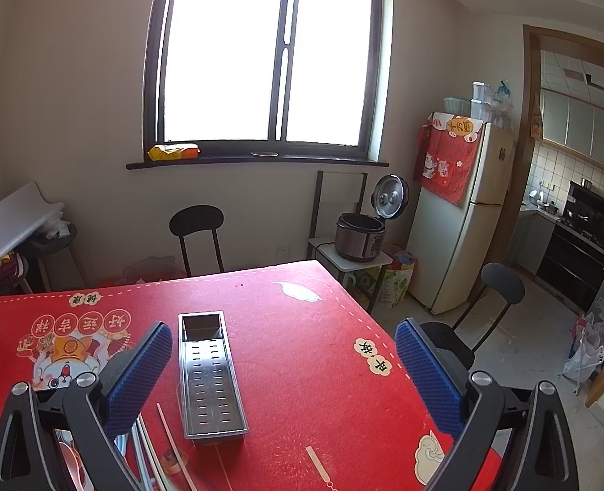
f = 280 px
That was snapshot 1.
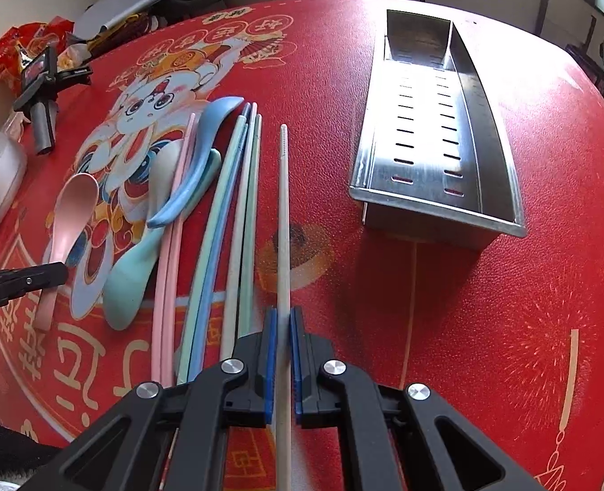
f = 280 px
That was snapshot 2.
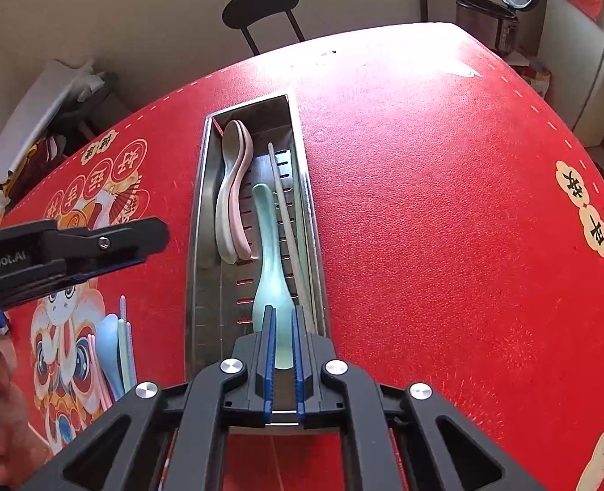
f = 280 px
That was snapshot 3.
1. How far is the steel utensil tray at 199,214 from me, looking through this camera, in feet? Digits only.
0.7
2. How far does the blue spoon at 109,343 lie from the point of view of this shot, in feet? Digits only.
0.7
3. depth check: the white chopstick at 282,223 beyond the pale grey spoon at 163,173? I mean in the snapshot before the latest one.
No.
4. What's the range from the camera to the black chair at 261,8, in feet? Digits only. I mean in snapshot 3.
1.9
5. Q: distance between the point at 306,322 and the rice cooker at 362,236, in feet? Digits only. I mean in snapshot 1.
3.0
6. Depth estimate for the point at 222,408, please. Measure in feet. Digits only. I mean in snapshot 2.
0.2
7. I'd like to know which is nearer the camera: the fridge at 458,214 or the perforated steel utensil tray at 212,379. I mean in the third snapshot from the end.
perforated steel utensil tray
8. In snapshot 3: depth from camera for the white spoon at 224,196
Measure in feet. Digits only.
0.8
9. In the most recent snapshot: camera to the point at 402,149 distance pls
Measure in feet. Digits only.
0.8
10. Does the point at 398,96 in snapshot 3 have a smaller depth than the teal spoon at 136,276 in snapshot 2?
No.
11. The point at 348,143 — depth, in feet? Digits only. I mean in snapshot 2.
0.6
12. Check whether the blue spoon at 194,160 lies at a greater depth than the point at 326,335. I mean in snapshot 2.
Yes.
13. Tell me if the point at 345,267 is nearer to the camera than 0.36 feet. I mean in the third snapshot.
No.
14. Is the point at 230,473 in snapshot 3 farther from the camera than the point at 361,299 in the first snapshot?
No.
